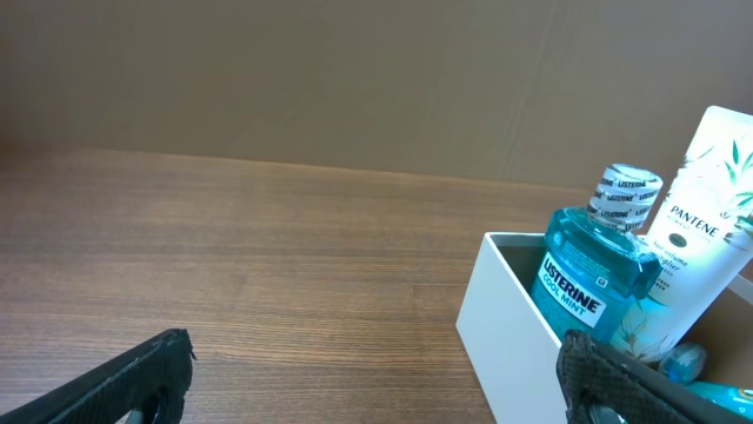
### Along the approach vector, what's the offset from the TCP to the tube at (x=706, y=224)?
14.7 centimetres

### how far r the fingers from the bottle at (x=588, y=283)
20.7 centimetres

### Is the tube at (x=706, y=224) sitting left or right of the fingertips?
right

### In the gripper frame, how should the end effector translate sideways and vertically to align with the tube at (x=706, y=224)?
right 21.5 centimetres, down 4.2 centimetres

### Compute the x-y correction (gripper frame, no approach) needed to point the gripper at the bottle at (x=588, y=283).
right 13.9 centimetres, down 7.8 centimetres

